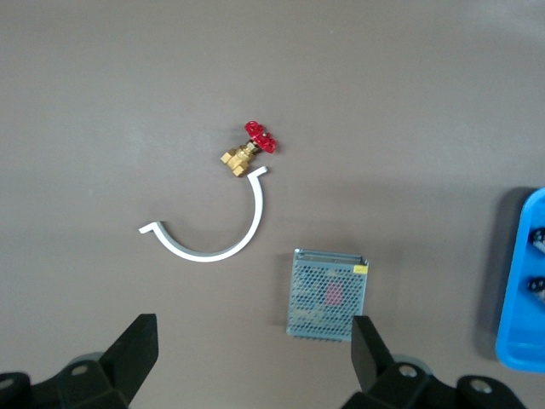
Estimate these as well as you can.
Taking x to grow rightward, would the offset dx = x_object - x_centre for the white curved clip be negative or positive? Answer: negative
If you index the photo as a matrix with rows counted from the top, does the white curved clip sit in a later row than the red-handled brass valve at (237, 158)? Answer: yes
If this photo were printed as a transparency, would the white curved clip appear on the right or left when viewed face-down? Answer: right
